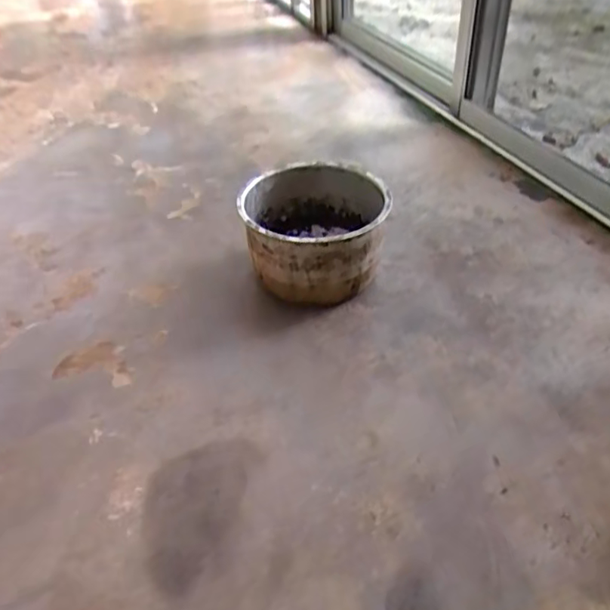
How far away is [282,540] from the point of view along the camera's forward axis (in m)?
0.558

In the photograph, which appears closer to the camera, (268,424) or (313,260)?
(268,424)

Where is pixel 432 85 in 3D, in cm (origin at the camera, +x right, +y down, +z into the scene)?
(30.4, -52.4, 132.7)

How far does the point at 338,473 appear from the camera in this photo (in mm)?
608

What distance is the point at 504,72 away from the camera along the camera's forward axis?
1.475 meters

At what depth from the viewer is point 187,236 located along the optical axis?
99.4 cm

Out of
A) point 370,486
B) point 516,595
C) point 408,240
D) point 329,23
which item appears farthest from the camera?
point 329,23

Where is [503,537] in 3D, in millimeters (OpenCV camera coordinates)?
(196, 230, 548)

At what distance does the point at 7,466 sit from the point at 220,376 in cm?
26.3

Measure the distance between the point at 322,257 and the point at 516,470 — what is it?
1.130 feet

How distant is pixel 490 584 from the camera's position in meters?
0.516

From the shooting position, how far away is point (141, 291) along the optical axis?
0.854m

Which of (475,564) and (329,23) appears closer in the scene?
(475,564)

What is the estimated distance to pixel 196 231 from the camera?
1.011 metres

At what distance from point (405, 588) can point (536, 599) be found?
11.7 centimetres

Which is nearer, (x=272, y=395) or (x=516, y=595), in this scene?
(x=516, y=595)

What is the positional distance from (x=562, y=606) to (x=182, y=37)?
168.8 cm

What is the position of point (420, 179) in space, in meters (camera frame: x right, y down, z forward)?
(0.225, -0.245, 1.085)

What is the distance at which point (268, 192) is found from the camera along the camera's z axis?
2.963ft

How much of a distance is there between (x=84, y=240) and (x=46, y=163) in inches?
13.67

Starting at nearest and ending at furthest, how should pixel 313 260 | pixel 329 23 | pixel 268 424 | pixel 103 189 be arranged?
pixel 268 424 → pixel 313 260 → pixel 103 189 → pixel 329 23

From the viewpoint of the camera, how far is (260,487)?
0.604m

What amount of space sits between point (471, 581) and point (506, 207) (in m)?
0.672
